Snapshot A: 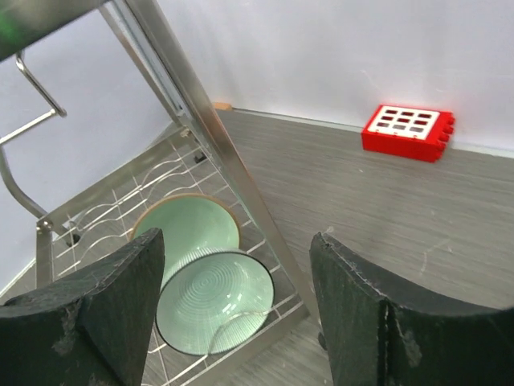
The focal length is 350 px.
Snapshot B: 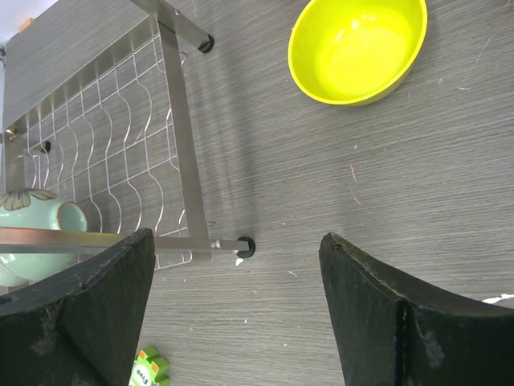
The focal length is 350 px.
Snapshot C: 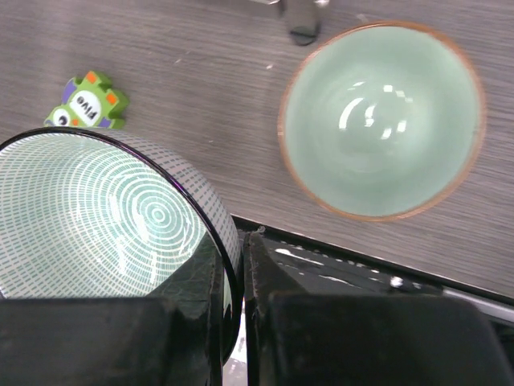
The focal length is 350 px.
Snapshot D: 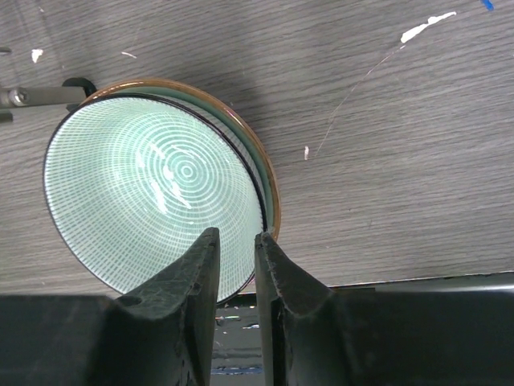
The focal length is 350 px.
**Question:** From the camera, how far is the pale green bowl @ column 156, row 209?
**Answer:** Roughly 20.5cm from the viewpoint.

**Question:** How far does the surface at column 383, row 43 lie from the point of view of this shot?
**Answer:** The depth is 18.8cm.

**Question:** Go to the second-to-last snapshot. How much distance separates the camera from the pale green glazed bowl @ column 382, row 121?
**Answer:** Its depth is about 25.5cm.

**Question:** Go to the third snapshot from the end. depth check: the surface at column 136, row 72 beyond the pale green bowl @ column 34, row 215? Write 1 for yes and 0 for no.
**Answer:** 1

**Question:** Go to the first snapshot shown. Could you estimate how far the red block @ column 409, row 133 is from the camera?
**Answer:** 45.2cm, roughly.

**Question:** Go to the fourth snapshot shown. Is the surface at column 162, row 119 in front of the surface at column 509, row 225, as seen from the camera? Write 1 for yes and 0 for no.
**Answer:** 1

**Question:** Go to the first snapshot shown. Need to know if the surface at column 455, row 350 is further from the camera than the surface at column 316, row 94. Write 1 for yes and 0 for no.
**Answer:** 0

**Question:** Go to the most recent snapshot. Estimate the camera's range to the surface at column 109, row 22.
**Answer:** The depth is 20.5cm.

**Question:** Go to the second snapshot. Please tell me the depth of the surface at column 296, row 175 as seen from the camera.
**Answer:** The surface at column 296, row 175 sits about 35.8cm away.

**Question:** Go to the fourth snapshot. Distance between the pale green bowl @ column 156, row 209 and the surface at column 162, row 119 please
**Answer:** That's roughly 5.5cm.

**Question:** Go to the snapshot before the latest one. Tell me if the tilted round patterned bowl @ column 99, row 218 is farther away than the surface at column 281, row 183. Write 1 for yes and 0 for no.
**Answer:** 0

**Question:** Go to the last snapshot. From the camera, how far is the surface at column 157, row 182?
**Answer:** Somewhere near 20.1cm.

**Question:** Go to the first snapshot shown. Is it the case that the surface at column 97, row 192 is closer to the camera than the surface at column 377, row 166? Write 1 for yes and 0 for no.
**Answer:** 0

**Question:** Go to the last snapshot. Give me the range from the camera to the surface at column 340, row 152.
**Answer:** Its depth is about 21.0cm.

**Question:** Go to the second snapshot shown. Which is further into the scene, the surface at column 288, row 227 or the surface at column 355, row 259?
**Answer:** The surface at column 288, row 227.

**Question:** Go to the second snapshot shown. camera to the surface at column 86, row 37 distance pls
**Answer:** I'd say 58.9cm.

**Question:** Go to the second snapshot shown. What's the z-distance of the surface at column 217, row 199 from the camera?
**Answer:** Its depth is about 40.5cm.

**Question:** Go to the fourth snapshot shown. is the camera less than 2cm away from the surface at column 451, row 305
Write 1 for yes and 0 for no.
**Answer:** 0

